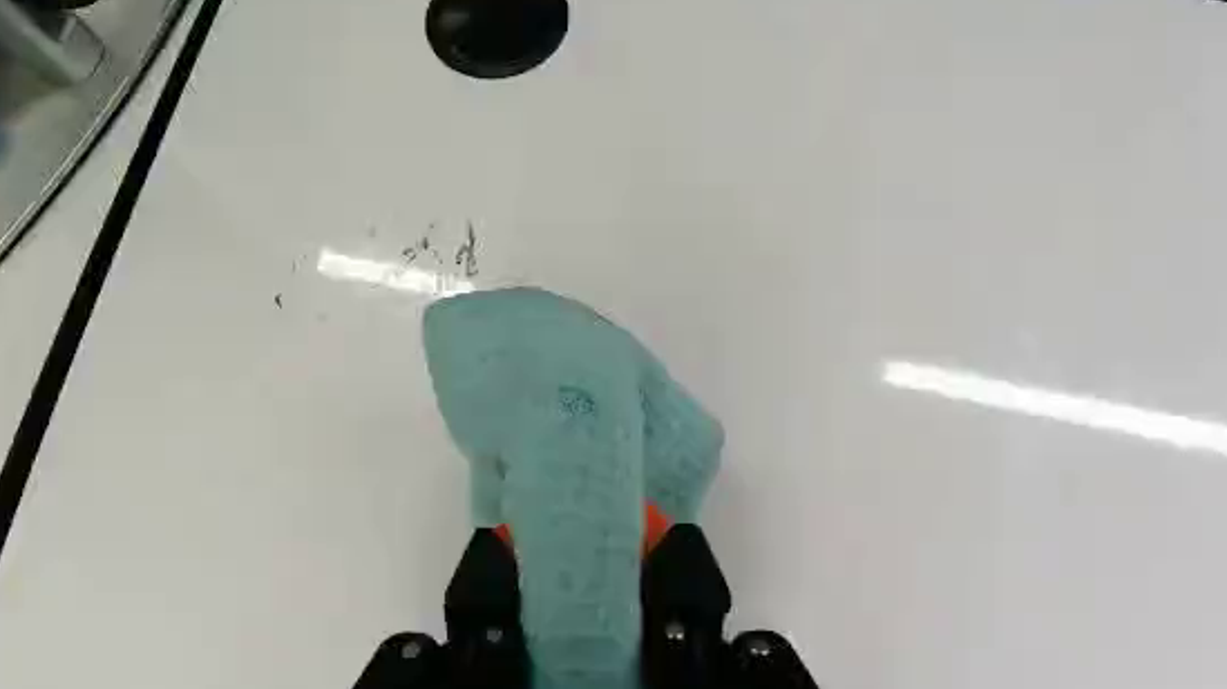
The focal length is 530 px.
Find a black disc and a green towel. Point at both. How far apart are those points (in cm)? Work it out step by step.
Black disc: at (495, 23), depth ≈ 32.8 cm
Green towel: at (573, 423), depth ≈ 12.0 cm
Gap in the image plane ≈ 25.2 cm
Depth gap = 32.8 − 12.0 = 20.8 cm
Distance = √(gap in the image plane² + depth gap²) = √(25.2² + 20.8²) = 32.7 cm
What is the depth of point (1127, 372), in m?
0.26
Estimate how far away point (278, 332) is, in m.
0.29
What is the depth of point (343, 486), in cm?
27.2
